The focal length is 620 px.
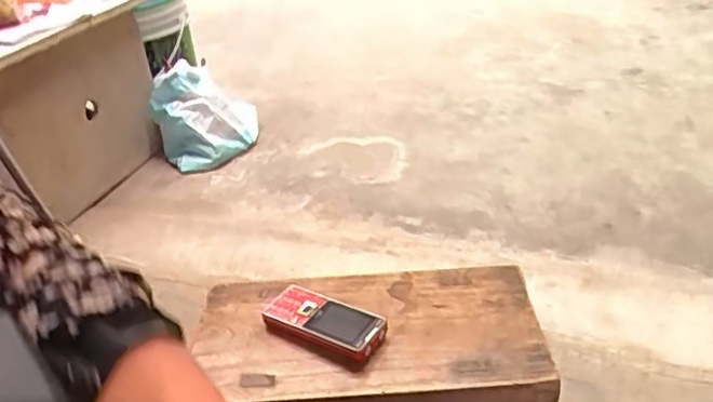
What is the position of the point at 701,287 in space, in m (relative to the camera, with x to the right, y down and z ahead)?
(0.637, 0.161, 1.147)

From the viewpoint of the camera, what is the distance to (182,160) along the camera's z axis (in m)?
1.705

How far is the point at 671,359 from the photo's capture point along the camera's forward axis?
3.306 ft

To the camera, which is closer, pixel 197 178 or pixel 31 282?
pixel 31 282

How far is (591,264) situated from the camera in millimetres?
1230

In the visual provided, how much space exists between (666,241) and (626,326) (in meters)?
0.341

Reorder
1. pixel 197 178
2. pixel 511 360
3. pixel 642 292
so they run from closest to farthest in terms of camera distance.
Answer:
pixel 511 360 → pixel 642 292 → pixel 197 178

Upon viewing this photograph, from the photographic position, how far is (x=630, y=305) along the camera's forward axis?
1130 millimetres

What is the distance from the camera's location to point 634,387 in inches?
37.13

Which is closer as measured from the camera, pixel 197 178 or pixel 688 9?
pixel 197 178

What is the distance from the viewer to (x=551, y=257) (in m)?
1.276

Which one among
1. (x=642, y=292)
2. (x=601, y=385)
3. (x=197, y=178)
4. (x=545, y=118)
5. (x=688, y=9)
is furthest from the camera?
(x=688, y=9)

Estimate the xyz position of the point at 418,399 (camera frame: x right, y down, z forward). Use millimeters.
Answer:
(58, 186, 583)

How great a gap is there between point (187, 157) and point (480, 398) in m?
1.308

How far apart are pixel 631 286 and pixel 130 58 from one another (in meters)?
1.342

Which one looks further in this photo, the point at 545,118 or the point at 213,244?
the point at 545,118

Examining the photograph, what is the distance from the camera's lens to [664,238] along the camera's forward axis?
52.68 inches

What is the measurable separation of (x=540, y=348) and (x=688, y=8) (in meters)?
2.205

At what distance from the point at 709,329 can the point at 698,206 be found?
14.67 inches

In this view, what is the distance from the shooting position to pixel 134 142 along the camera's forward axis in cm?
167.6

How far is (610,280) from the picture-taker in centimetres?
119.0

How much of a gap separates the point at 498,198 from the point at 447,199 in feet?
0.406

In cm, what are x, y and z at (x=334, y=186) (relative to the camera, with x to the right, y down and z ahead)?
(-5.8, -3.8, 163.2)
